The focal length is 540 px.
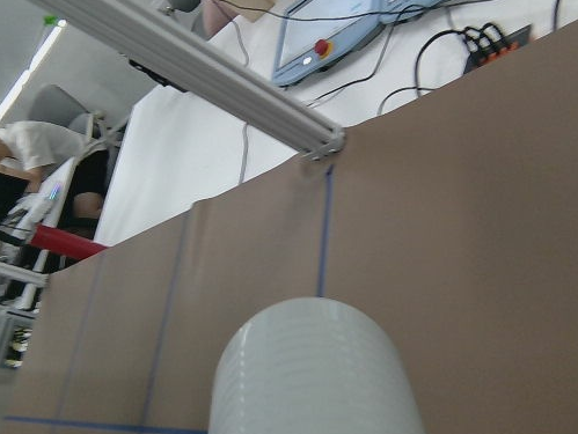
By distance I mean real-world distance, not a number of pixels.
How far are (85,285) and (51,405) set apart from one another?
11.39 inches

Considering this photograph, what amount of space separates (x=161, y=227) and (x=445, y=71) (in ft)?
2.106

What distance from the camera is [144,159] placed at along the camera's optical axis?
1.668 m

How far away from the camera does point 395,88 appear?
871 mm

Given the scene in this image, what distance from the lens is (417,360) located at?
1.769 feet

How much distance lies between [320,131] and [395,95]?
0.712ft

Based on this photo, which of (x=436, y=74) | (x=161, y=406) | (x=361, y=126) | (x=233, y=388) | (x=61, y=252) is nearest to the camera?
(x=233, y=388)

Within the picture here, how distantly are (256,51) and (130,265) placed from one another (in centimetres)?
59.8

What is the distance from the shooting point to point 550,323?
17.90 inches

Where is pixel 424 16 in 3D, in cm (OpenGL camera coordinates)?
(22.2, 32.8, -87.3)

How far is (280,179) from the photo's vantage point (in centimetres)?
83.9

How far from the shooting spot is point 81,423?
1075 mm

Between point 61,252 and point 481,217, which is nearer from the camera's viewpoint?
point 481,217

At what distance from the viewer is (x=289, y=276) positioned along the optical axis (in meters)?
0.740

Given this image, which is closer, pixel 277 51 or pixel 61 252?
pixel 277 51

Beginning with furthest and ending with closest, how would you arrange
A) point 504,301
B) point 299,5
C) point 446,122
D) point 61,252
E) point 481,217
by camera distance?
point 61,252 → point 299,5 → point 446,122 → point 481,217 → point 504,301

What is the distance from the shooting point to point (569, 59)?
0.526m

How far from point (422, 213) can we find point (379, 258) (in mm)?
72

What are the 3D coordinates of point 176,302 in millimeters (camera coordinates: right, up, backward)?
(-200, -152, -954)

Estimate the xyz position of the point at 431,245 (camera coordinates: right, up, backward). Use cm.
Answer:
(15.1, -3.1, -57.6)

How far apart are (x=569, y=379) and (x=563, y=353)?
0.020m

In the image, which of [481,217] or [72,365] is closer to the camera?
[481,217]

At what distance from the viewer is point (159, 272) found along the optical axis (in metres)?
1.052
